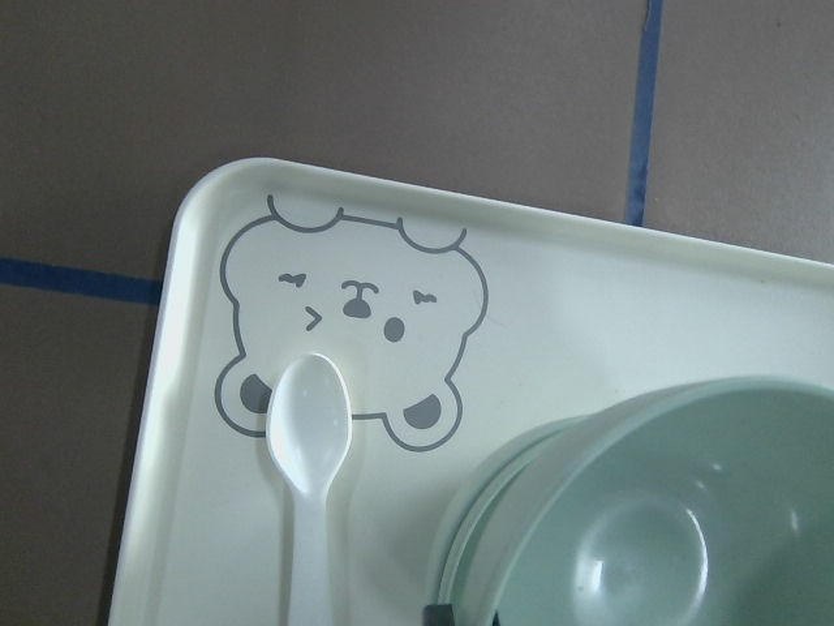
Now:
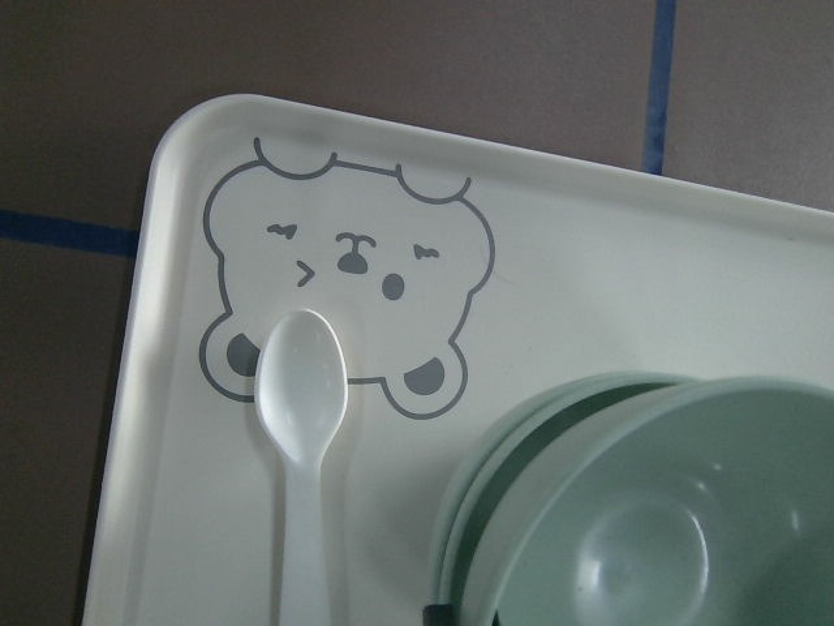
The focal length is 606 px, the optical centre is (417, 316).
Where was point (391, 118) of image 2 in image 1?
[393, 174]
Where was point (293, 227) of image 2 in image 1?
[303, 276]
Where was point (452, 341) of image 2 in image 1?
[448, 378]
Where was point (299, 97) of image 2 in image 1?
[308, 156]
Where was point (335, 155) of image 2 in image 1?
[342, 210]
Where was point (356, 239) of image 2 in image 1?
[360, 286]
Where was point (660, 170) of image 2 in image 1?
[640, 219]
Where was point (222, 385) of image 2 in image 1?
[235, 421]
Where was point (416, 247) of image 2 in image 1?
[415, 293]
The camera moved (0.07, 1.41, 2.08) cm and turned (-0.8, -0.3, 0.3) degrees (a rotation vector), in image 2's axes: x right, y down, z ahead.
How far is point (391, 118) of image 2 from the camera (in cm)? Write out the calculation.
In image 1: (393, 174)
Lens distortion: small
Without the rotation = (393, 174) rotated by (0.8, 0.3, -0.3) degrees = (395, 165)
Disparity in y = 165 - 118 = 47 px
Pixels from centre = 165 - 316 = -151 px
Depth = (focal length * move down - pixels from centre * move ahead) / disparity = (606 * 1.41 - (-151) * 2.08) / 47 = (854.46 - (-314.08)) / 47 = 1168.54 / 47 = 24.9 cm
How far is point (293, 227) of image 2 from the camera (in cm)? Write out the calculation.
In image 1: (303, 276)
Lens distortion: small
Without the rotation = (303, 276) rotated by (0.8, 0.3, -0.3) degrees = (306, 268)
Disparity in y = 268 - 227 = 41 px
Pixels from centre = 268 - 316 = -48 px
Depth = (focal length * move down - pixels from centre * move ahead) / disparity = (606 * 1.41 - (-48) * 2.08) / 41 = (854.46 - (-99.84)) / 41 = 954.3 / 41 = 23.3 cm
